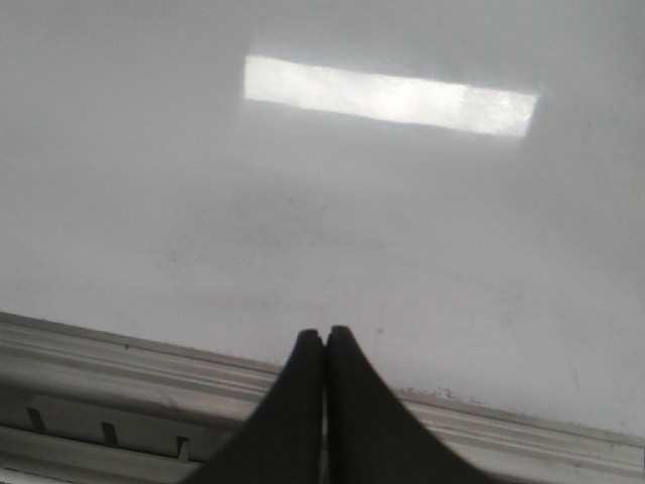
**Of the two, the spot at (400, 418) and the spot at (370, 356), which is closest to the camera?**
spot at (400, 418)

**What's the camera depth reading for the spot at (549, 151), in centimetres? Leave out the unit.**
20.2

**Along the viewing direction, how far away is the spot at (155, 66), in centimetres? Leave out the unit.**
19.1

